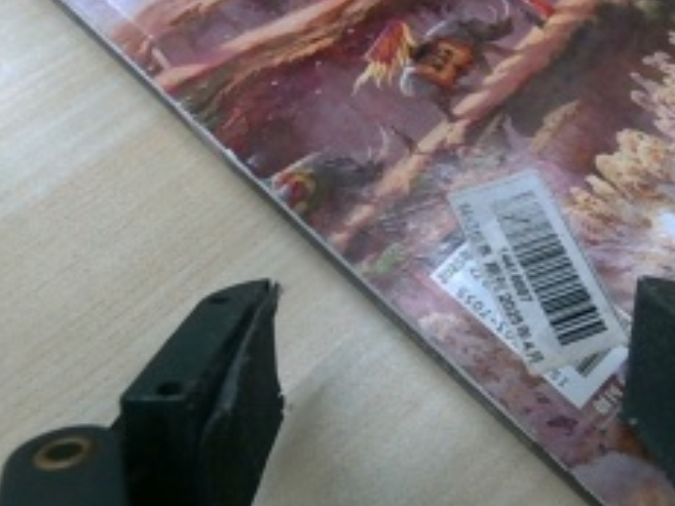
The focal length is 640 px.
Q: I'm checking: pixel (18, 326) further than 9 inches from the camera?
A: no
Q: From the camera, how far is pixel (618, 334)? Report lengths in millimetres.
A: 110 millimetres
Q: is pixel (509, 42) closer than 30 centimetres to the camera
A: yes
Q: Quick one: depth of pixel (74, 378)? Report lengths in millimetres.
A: 124 millimetres
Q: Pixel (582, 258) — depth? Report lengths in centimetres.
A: 11.7 centimetres
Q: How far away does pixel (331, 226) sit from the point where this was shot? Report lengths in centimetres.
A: 13.0 centimetres
